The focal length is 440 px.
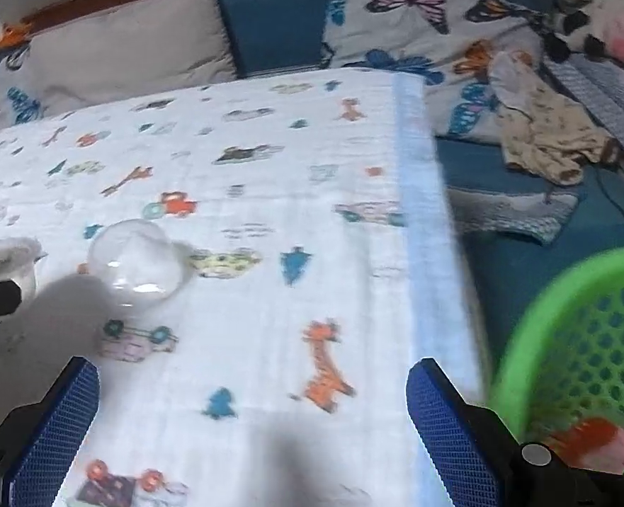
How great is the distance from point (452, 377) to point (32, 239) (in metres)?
0.328

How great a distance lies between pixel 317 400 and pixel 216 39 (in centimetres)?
111.7

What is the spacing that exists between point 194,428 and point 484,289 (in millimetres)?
534

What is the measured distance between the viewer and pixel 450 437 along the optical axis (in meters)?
0.091

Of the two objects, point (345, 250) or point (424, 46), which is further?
point (424, 46)

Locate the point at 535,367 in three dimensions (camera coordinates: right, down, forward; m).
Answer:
(0.100, 0.050, 0.172)

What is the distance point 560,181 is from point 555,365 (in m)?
0.666

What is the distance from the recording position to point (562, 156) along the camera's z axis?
80.6cm

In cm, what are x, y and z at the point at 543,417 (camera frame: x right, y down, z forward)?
(18.9, 12.9, 29.7)

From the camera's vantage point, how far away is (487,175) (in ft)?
2.738

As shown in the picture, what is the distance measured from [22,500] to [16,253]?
0.196m

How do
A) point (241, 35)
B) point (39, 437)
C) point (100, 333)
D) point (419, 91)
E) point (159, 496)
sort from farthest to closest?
point (241, 35)
point (419, 91)
point (100, 333)
point (159, 496)
point (39, 437)

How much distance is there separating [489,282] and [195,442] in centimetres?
54.8

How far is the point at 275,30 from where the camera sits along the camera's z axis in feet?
3.606

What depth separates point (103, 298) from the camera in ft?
0.829

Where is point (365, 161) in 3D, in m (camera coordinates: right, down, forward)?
(0.044, -0.073, 0.340)

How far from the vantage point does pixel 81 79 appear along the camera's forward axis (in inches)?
40.82

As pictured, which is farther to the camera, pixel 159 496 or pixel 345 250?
pixel 345 250

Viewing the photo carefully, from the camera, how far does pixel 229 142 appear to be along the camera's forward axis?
0.390 meters

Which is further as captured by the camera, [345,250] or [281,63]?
[281,63]

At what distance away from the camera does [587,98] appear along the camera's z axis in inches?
33.83

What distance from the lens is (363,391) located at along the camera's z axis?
0.194 m

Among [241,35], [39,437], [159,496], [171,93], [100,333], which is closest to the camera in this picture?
[39,437]
